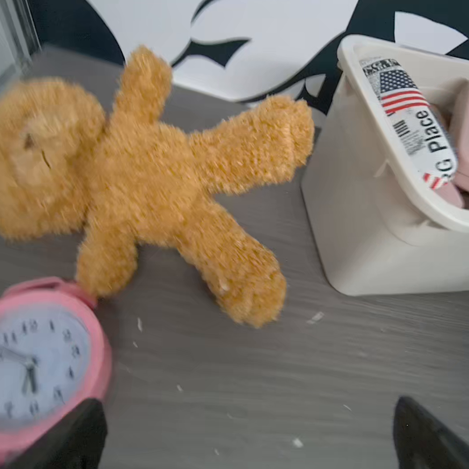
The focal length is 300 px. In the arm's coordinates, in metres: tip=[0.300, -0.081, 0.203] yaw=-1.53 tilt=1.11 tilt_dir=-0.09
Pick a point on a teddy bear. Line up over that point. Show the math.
Teddy bear: at (70, 169)
Spot straight below the gripper: (184, 454)
Offset right in the image ≈ -0.122 m
Offset up in the image ≈ 0.180 m
Image right, in the arm's axes = (cos(yaw), sin(yaw)) = (cos(-1.53), sin(-1.53)) = (0.041, -0.999)
Image up, in the arm's axes = (-sin(yaw), cos(yaw)) = (0.999, 0.041)
Move = offset right × image right + offset up × image up = -0.122 × (0.041, -0.999) + 0.180 × (0.999, 0.041) = (0.175, 0.129) m
Target = tip + move = (0.300, -0.081) + (0.175, 0.129) = (0.475, 0.048) m
Length of the move = √(0.175² + 0.129²) = 0.217 m
Already lined up (within 0.02 m)? 0.217 ≥ 0.02, so no
